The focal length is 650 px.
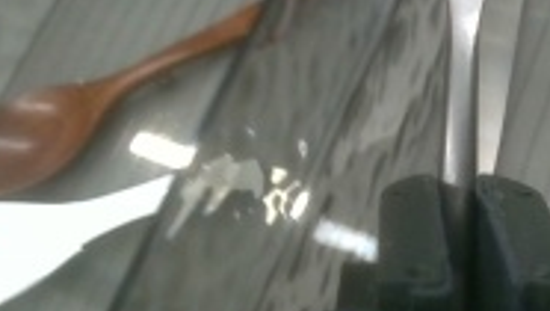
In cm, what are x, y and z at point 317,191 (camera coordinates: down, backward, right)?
(1.3, -24.0, 1.7)

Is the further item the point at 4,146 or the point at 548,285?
the point at 4,146

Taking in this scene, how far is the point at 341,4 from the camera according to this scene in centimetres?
22.6

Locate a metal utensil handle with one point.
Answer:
(462, 51)

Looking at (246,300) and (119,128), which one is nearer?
(246,300)

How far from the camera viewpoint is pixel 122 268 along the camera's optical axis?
0.255m

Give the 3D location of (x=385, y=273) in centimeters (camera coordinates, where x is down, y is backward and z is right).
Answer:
(1.5, -7.8, 1.4)

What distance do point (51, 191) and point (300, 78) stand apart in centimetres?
12.1

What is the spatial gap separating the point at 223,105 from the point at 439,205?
98 millimetres

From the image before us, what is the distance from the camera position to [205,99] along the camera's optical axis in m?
0.272

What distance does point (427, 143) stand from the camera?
0.764 feet

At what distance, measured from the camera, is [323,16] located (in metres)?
0.216

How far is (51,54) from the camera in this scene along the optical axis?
307 millimetres

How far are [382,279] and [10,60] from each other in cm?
27.4

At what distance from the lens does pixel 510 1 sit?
0.244 meters

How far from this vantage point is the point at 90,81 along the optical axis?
276mm

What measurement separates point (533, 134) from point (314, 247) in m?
0.089
